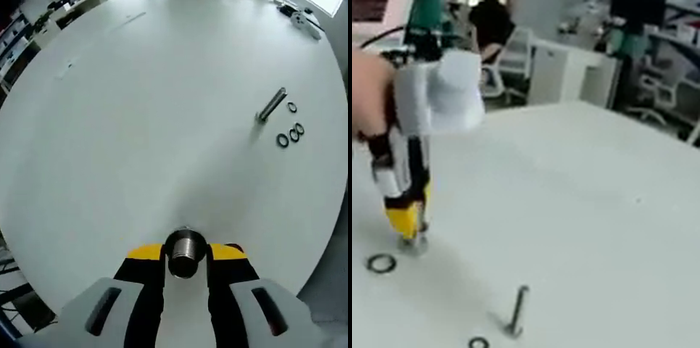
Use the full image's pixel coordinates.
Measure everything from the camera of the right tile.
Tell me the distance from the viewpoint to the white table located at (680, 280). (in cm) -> 43.4 centimetres
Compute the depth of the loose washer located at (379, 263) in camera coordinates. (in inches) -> 14.5 inches
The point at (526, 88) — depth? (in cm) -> 371.5 centimetres
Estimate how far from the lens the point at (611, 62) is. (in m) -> 3.780 metres
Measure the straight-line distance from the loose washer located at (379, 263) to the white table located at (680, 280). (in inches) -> 14.9 inches
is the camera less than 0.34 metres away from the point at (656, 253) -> No
